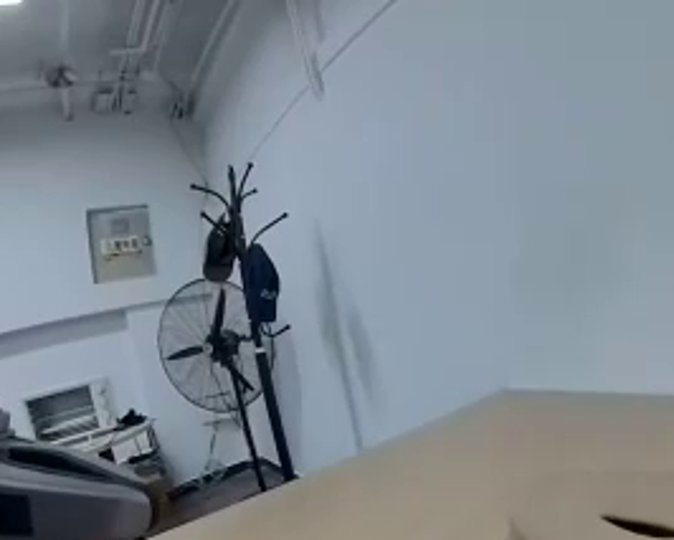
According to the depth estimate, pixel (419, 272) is 1.26m from the camera.
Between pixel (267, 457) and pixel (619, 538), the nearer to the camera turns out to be pixel (619, 538).
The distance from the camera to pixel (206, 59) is 2.66m.
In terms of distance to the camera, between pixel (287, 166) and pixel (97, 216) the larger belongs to pixel (97, 216).
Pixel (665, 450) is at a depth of 0.38m.
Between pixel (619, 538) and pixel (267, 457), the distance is 2.85m.
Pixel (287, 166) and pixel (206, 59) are 1.32m apart.
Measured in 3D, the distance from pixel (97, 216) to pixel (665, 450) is 3.29m.
